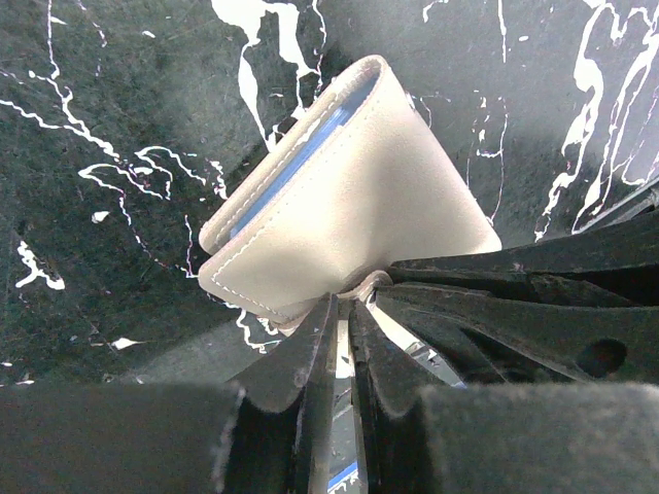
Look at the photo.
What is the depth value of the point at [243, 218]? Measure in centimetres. Roughly 12.6 centimetres.
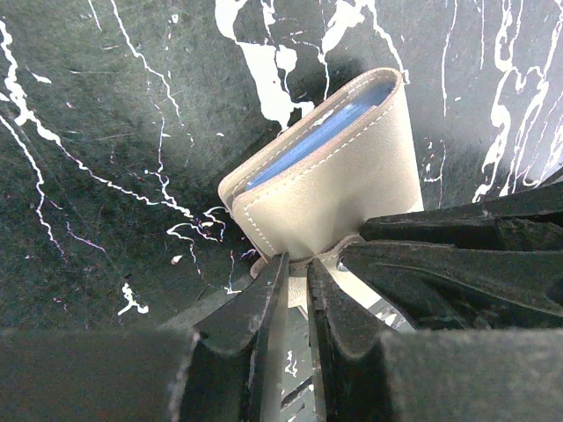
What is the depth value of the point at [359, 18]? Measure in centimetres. Roughly 12.6 centimetres.
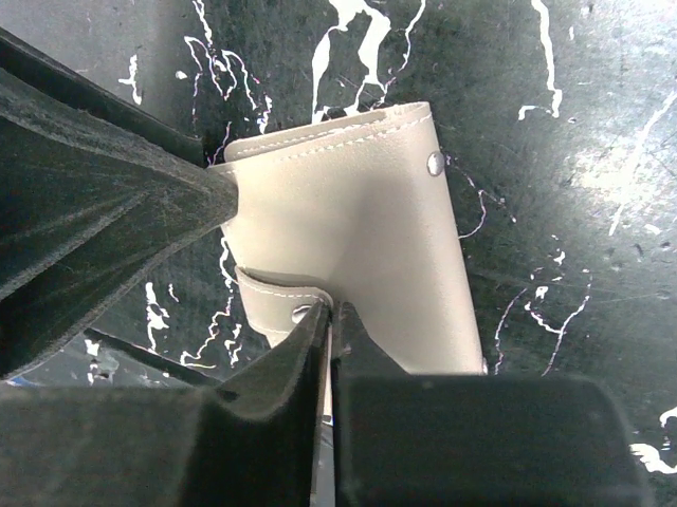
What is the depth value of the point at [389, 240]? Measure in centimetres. Roughly 13.3 centimetres.
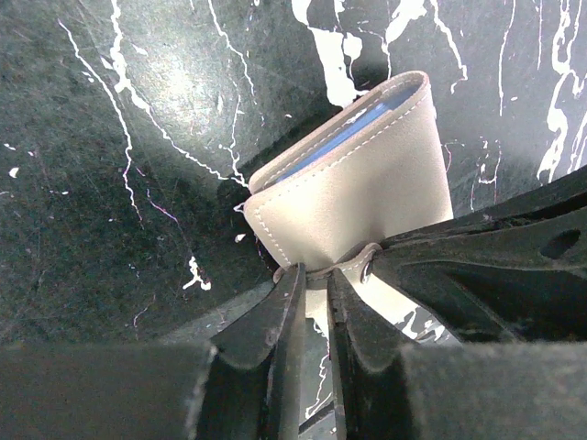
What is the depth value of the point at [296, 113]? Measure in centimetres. Roughly 12.9 centimetres.
